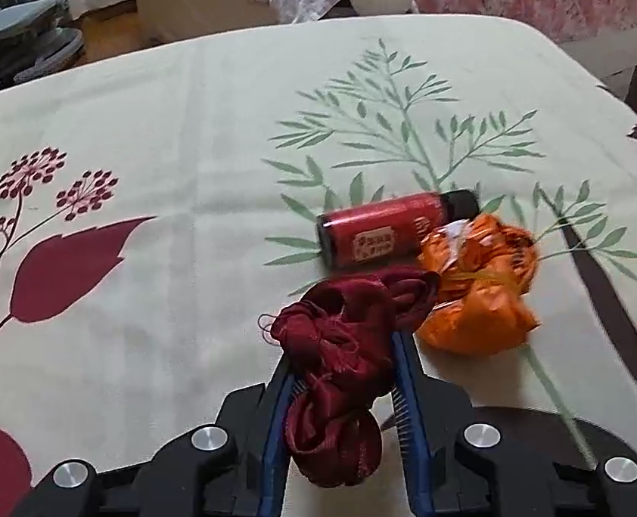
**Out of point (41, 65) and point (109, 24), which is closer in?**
point (41, 65)

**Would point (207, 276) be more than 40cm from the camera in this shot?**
nope

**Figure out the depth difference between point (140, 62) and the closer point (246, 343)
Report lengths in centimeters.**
around 18.7cm

